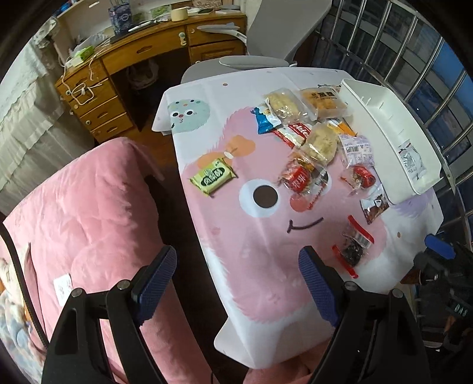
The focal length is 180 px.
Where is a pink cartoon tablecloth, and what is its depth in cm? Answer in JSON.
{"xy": [266, 266], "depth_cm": 25.9}
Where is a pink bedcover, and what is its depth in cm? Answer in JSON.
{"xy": [83, 221], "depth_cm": 40.6}
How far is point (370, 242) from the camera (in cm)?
26.6
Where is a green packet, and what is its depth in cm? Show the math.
Position in the image: (213, 176)
Edge pixels: (198, 188), (229, 165)
Span in the image = √((229 - 198)² + (188 - 165)²) = 39 px
Actual span ≈ 6.4 cm
Distance from the camera = focal length · actual span / span in the image = 180 · 6.4 / 39 = 29.5 cm
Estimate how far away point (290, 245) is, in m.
0.269
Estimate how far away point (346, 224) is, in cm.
27.9
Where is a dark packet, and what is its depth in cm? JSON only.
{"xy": [352, 248], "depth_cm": 26.4}
